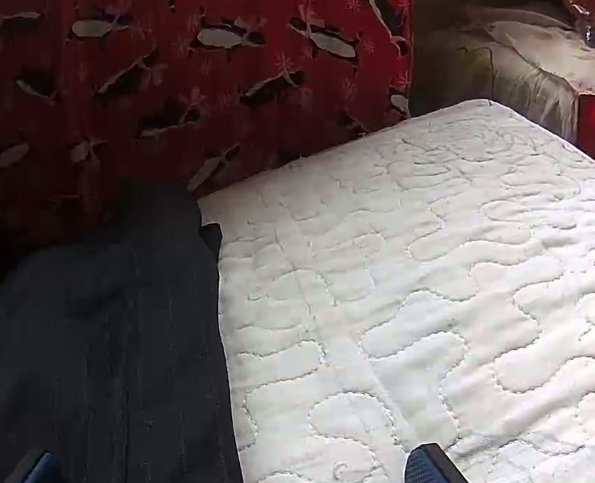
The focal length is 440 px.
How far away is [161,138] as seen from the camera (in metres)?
0.319

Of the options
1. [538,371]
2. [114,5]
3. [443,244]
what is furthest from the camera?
[114,5]

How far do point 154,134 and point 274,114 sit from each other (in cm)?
9.4

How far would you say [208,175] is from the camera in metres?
0.340

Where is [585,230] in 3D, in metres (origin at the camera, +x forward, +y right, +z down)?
(0.158, 0.125, -0.011)

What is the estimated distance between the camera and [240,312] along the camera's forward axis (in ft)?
0.577

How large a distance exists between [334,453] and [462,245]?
0.337 ft

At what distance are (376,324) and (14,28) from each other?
0.315 m

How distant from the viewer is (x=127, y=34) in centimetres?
27.8

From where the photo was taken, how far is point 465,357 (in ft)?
0.421

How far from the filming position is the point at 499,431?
4.09 inches

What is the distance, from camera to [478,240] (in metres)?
0.174

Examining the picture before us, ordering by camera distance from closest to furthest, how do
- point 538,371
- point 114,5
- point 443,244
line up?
point 538,371 < point 443,244 < point 114,5

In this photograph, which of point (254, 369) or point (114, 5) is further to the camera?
point (114, 5)

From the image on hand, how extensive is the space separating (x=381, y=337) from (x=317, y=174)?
0.144 metres

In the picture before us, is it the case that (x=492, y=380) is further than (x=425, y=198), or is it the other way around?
(x=425, y=198)

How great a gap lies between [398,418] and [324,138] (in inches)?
10.51

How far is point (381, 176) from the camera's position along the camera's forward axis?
24.5 centimetres

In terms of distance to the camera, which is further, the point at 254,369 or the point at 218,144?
the point at 218,144

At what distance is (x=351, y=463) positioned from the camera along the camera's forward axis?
109 millimetres

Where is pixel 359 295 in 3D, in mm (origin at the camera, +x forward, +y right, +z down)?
(166, 24, 20)

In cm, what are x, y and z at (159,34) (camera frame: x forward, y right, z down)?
(28.5, -9.3, -15.7)

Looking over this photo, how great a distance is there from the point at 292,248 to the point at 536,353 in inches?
4.75
